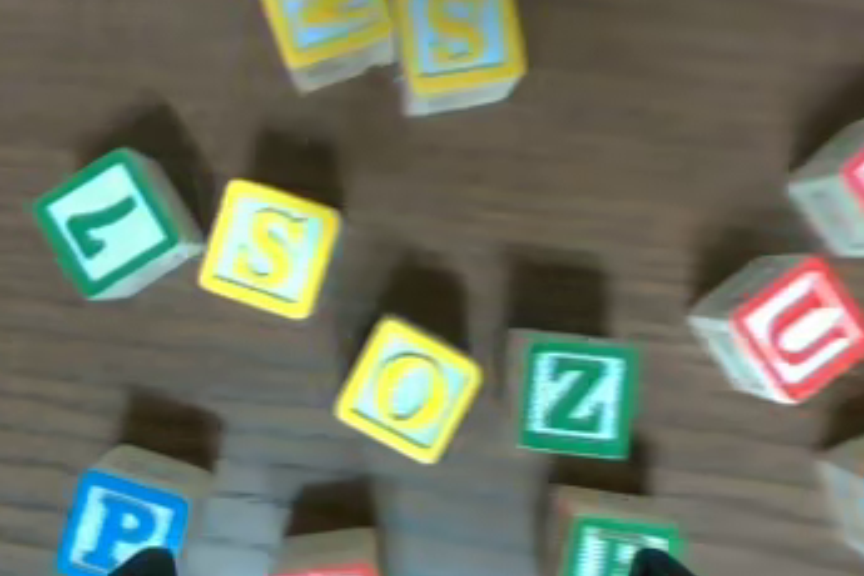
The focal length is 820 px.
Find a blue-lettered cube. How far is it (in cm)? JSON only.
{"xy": [141, 492], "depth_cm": 21.2}
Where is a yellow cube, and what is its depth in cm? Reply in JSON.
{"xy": [274, 234], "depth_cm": 21.0}
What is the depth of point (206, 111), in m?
0.24
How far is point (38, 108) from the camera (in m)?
0.24
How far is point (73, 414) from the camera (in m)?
0.24
